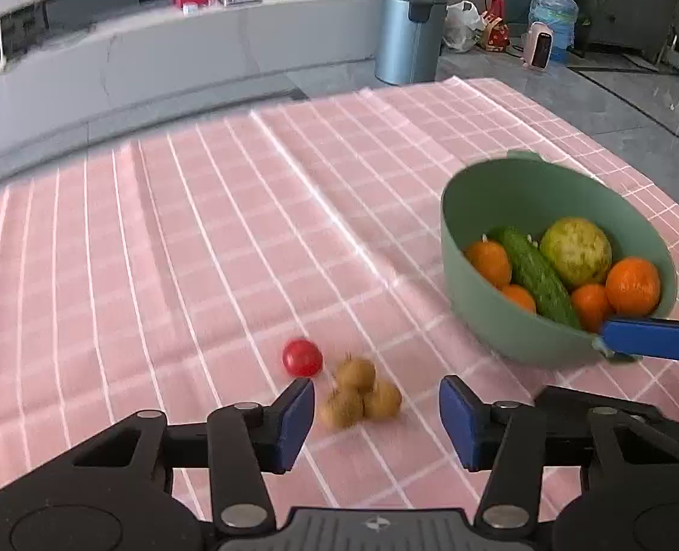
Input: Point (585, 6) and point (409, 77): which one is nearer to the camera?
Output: Point (409, 77).
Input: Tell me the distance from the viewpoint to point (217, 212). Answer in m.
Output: 0.4 meters.
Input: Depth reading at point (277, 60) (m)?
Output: 1.6 meters.
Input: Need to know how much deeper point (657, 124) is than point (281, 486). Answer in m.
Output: 1.4 meters.
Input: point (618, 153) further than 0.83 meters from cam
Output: Yes.
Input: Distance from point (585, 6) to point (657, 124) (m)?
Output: 0.9 meters.
